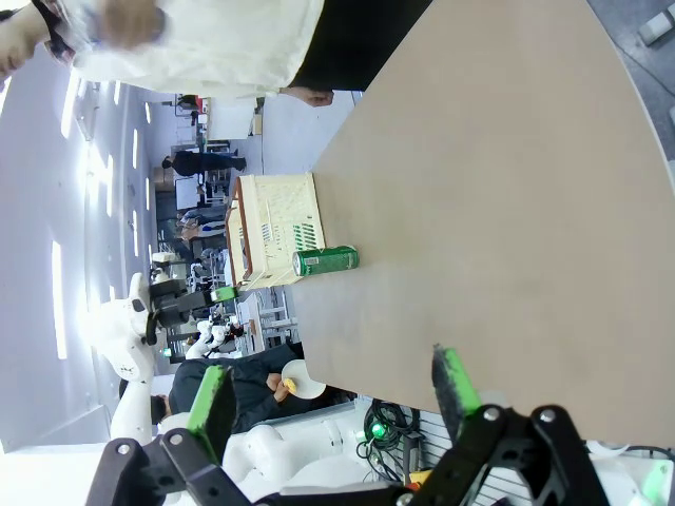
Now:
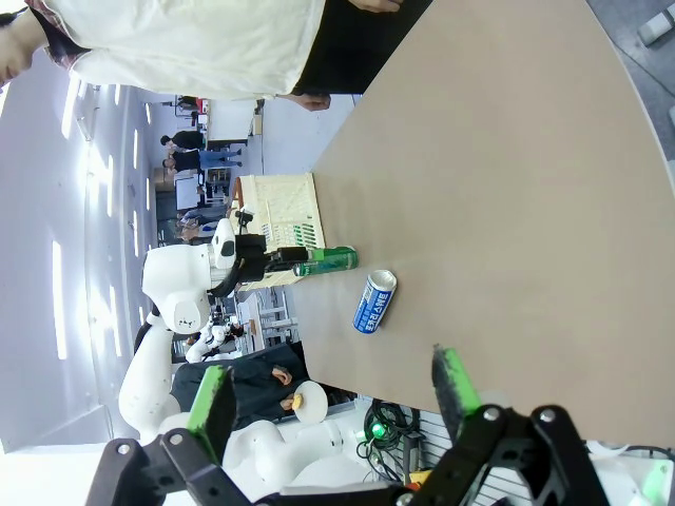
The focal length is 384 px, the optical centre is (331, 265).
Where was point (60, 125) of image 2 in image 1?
[60, 125]
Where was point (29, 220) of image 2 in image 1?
[28, 220]
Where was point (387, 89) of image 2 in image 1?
[387, 88]
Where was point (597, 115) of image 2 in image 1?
[597, 114]
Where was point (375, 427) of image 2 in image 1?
[375, 427]
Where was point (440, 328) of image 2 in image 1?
[440, 328]
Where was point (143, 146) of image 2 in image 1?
[143, 145]
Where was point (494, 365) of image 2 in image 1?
[494, 365]
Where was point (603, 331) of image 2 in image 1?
[604, 331]
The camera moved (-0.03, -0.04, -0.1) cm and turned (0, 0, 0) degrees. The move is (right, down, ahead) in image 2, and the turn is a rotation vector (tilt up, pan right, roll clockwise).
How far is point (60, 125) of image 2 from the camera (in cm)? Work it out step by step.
Match in image 1: (60, 125)
Lens distortion: too large to triangulate
Depth ≈ 251.9 cm
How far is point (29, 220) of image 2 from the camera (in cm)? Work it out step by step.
Match in image 1: (28, 220)
Lens distortion: too large to triangulate
Depth ≈ 206.9 cm
